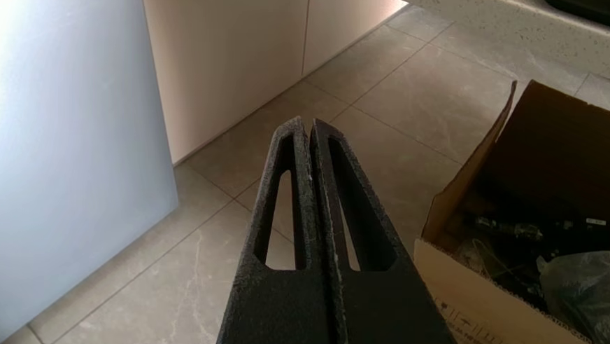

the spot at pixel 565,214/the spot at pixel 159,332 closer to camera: The spot at pixel 159,332
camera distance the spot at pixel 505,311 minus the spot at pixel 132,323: -0.20 m
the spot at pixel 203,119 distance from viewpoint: 1.27 m
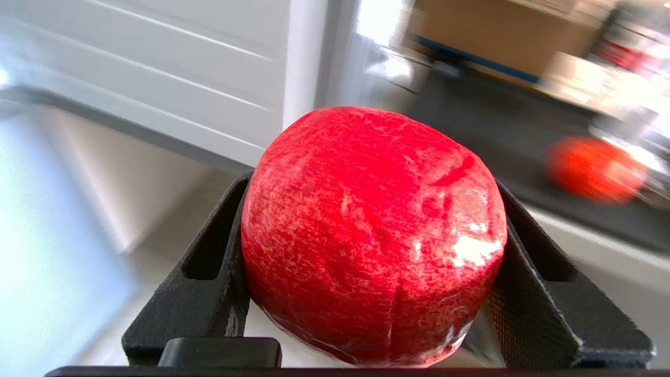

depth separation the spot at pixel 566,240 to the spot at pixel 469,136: 0.10 m
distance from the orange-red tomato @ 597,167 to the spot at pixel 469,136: 0.16 m
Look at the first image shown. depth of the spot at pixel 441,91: 1.70 m
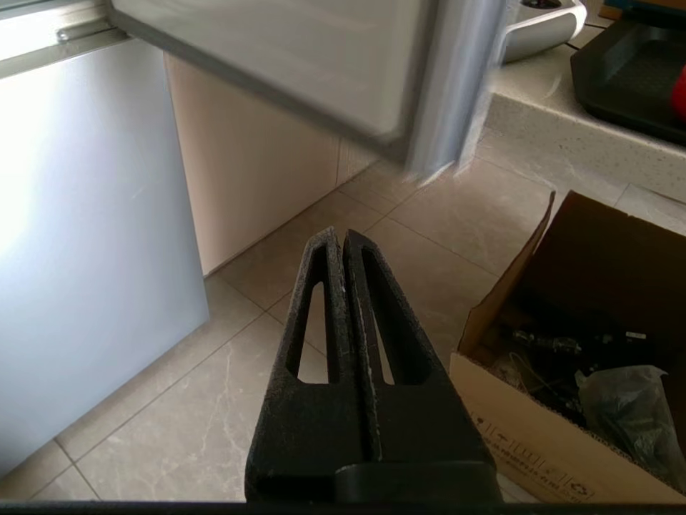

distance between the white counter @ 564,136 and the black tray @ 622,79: 0.13 m
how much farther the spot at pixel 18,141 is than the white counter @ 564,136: 0.13 m
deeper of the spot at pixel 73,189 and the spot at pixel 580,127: The spot at pixel 73,189
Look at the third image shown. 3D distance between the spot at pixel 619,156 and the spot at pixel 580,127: 0.05 m
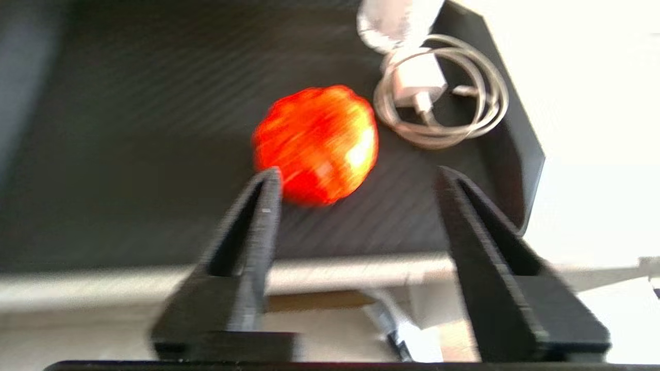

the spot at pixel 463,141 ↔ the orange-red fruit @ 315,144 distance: 0.15 m
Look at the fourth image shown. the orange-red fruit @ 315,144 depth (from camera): 0.20 m
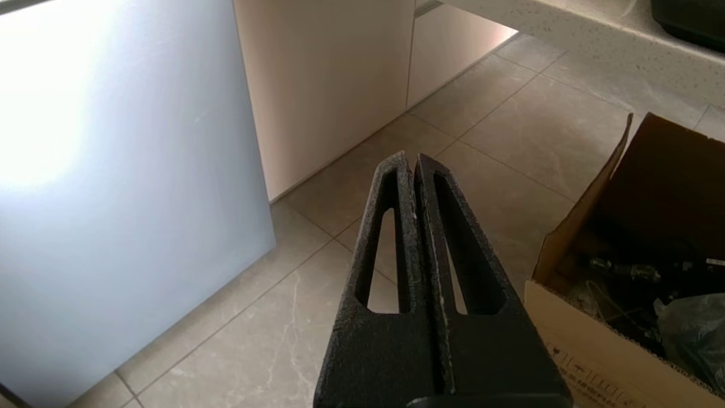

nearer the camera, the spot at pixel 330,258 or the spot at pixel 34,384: The spot at pixel 34,384
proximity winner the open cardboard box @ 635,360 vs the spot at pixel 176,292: The open cardboard box @ 635,360
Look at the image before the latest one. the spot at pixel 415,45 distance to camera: 0.31 m
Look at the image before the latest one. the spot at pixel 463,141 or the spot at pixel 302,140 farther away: The spot at pixel 463,141
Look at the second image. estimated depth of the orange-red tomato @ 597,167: 0.40 m
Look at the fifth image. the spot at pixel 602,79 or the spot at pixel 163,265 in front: The spot at pixel 163,265
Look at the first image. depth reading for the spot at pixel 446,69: 1.78 m
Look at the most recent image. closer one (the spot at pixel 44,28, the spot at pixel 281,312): The spot at pixel 44,28
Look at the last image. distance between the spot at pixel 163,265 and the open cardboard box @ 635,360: 0.89 m
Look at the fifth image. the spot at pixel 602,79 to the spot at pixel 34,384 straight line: 1.97 m
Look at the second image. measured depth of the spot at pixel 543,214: 0.41 m
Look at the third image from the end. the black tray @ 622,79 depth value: 0.56 m
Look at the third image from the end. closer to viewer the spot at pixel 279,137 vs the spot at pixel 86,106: The spot at pixel 86,106
